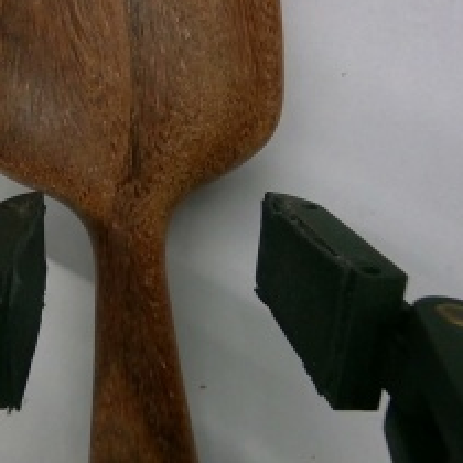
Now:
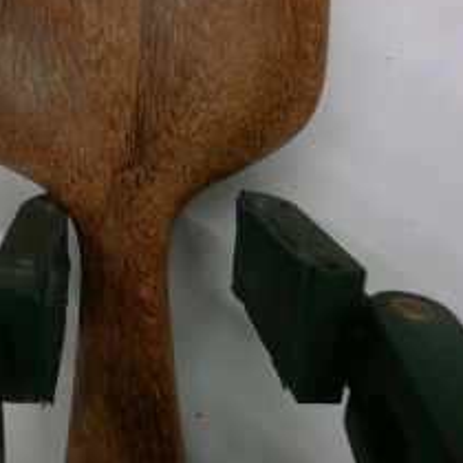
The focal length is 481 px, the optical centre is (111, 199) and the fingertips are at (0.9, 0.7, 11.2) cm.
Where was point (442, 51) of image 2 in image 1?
[388, 65]
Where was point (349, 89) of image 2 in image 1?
[309, 102]
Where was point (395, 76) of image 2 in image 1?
[350, 89]
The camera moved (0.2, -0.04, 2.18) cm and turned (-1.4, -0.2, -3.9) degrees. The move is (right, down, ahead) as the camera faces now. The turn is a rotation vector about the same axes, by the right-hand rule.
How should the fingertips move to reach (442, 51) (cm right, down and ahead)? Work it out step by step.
Same point in image 1: (388, 65)
Lens distortion: small
Without the rotation = (388, 65) rotated by (1.4, 0.2, 3.9) degrees = (401, 71)
Disparity in x = 401 − 442 = -41 px
Pixels from centre = 401 − 111 = 290 px
Depth = (focal length × move right − pixels from centre × move ahead) ÷ disparity = (481 × 0.2 − 290 × 2.18) ÷ (-41) = (96.2 − 632.2) ÷ (-41) = -536 ÷ (-41) = 13.1 cm
Right of the camera = (x − centre x) × depth ÷ focal length = (442 − 111) × 13.1 ÷ 481 = 9.0 cm
Down from the camera = (y − centre y) × depth ÷ focal length = (51 − 199) × 13.1 ÷ 481 = -4.0 cm
From the fingertips = (right, down, depth) − fingertips = (9.0, -4.0, 13.1) − (0.9, 0.7, 11.2) = (8.1, -4.7, 1.9) cm
If I closed now, would that point be between the fingertips? no
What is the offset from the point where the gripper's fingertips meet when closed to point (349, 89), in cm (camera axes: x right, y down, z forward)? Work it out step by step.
Same point in image 1: (309, 102)
Lens distortion: small
Without the rotation = (309, 102) rotated by (1.4, 0.2, 3.9) degrees = (319, 103)
Disparity in x = 319 − 349 = -30 px
Pixels from centre = 319 − 111 = 208 px
Depth = (focal length × move right − pixels from centre × move ahead) ÷ disparity = (481 × 0.2 − 208 × 2.18) ÷ (-30) = (96.2 − 453.44) ÷ (-30) = -357.24 ÷ (-30) = 11.9 cm
Right of the camera = (x − centre x) × depth ÷ focal length = (349 − 111) × 11.9 ÷ 481 = 5.9 cm
Down from the camera = (y − centre y) × depth ÷ focal length = (89 − 199) × 11.9 ÷ 481 = -2.7 cm
From the fingertips = (right, down, depth) − fingertips = (5.9, -2.7, 11.9) − (0.9, 0.7, 11.2) = (5.0, -3.4, 0.7) cm
If I closed now, would that point be between the fingertips? no
